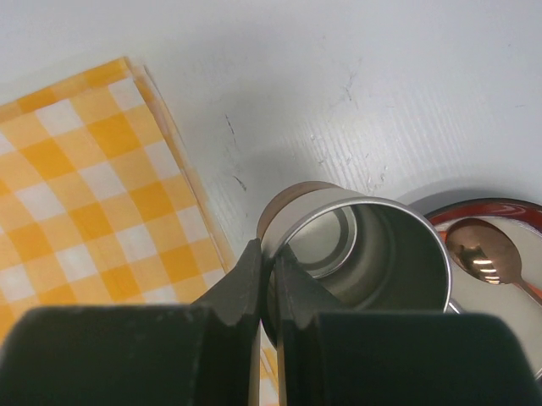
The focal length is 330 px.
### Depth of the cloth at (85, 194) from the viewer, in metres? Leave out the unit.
0.237

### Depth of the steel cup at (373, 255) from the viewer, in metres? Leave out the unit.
0.186

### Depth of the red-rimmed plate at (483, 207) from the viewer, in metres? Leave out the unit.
0.233

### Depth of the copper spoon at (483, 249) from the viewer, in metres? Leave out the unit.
0.244

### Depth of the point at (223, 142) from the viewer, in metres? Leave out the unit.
0.239

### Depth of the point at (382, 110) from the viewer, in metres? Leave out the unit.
0.237

